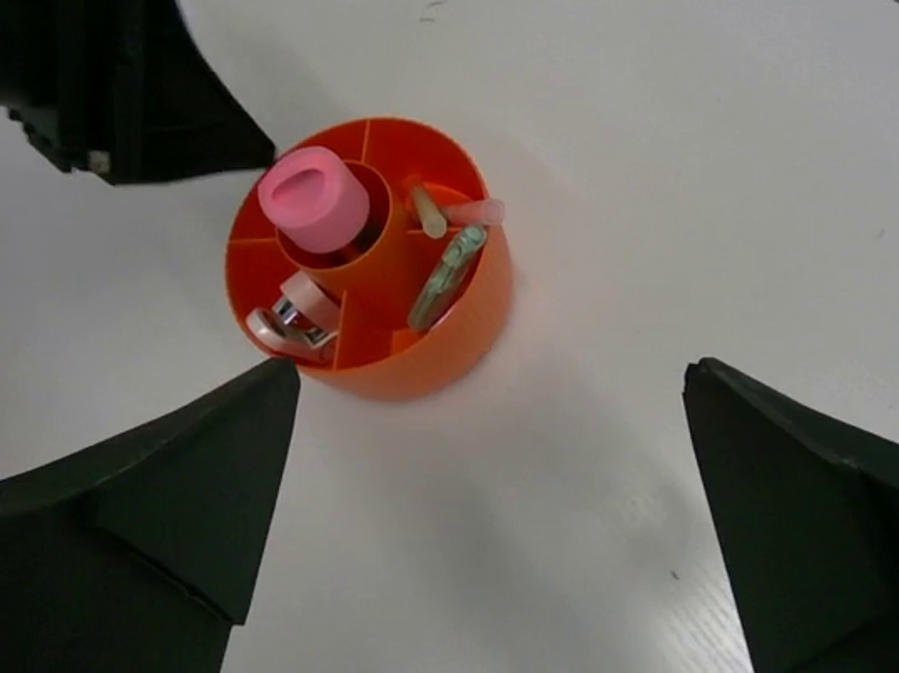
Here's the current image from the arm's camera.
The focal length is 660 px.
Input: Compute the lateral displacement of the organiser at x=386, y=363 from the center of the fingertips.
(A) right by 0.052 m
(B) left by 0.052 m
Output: (B) left by 0.052 m
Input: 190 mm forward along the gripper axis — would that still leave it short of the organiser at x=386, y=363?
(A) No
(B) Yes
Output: (A) No
